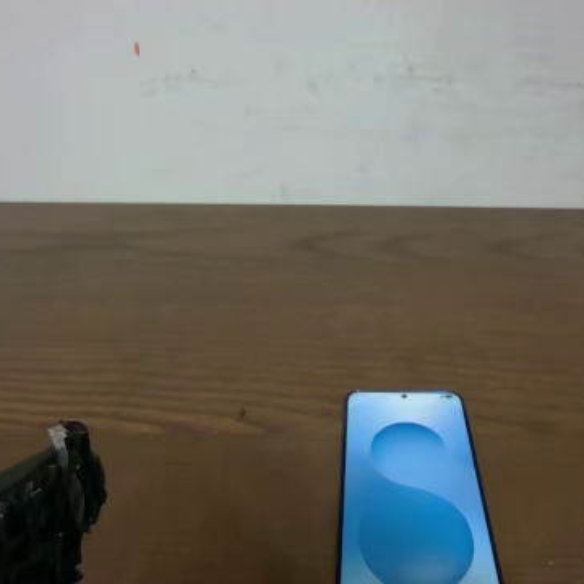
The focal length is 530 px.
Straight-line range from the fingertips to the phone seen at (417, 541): 18 centimeters.
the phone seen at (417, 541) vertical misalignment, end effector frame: 15 centimeters down.
